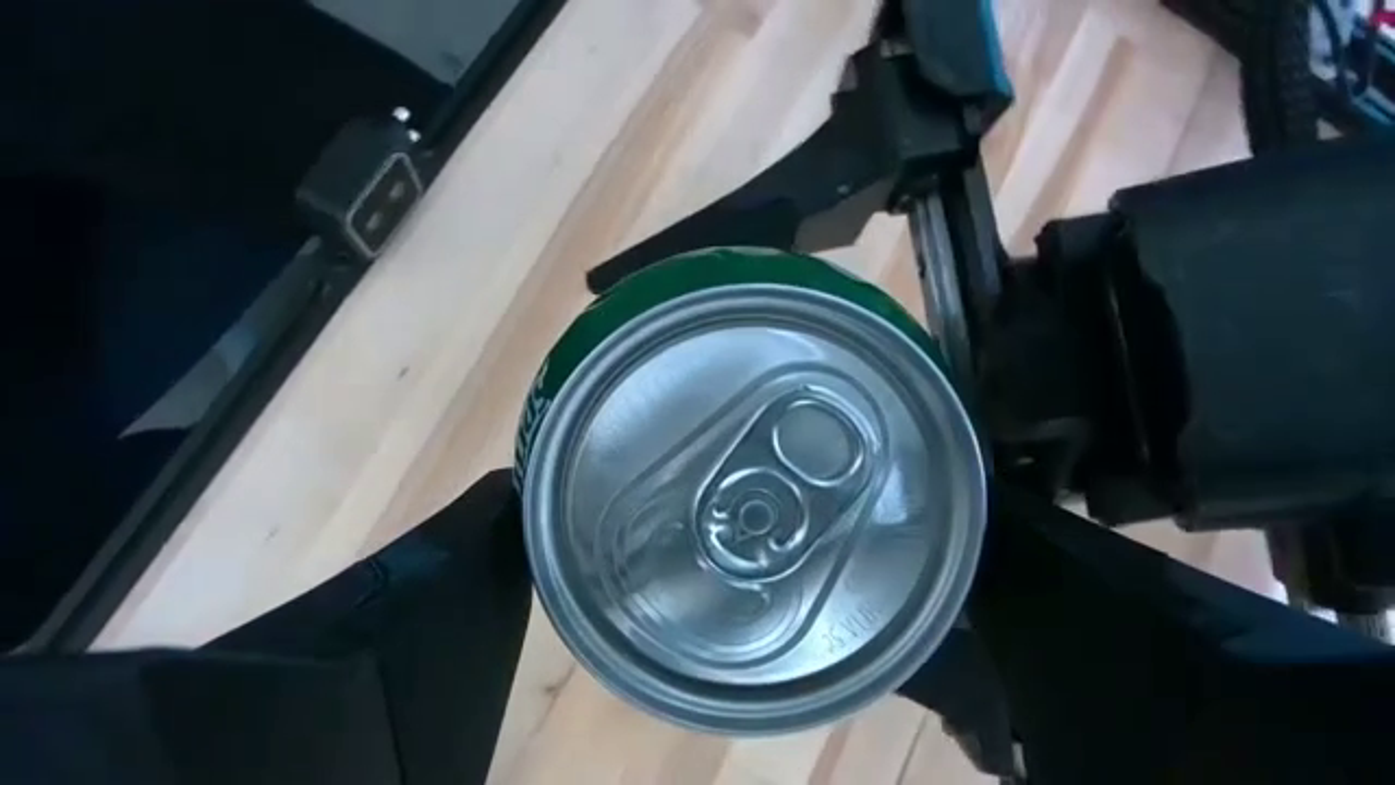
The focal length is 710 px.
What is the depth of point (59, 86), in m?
0.331
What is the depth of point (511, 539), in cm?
8.8
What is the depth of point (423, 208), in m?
0.356
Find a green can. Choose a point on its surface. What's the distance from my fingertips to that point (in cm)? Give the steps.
Where the fingertips would meet: at (762, 515), depth: about 10.9 cm
Green can: at (748, 461), depth: about 9.0 cm
Ahead = object depth - fingertip depth = 9.0 - 10.9 = -1.9 cm
Right of the fingertips: about -0.4 cm
Down from the fingertips: about -1.0 cm
Total distance = sqrt(ahead^2 + right^2 + down^2) = sqrt((-1.9)^2 + (-0.4)^2 + (-1.0)^2) = 2.2 cm
